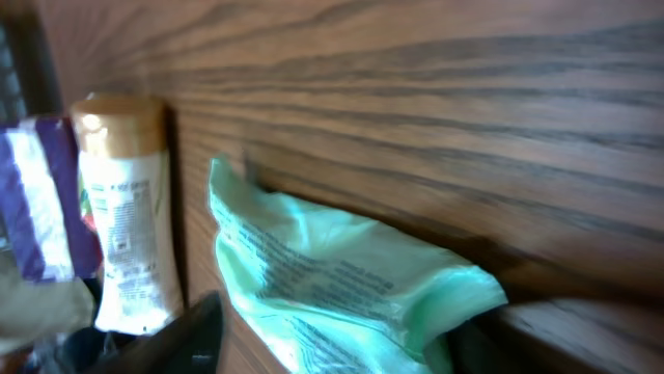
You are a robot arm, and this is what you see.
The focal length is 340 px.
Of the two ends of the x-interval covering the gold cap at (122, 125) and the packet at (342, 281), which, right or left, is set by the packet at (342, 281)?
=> Right.
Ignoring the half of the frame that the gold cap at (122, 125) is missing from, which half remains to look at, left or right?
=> Left.
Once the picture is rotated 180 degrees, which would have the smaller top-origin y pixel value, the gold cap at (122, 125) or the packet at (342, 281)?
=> The packet.
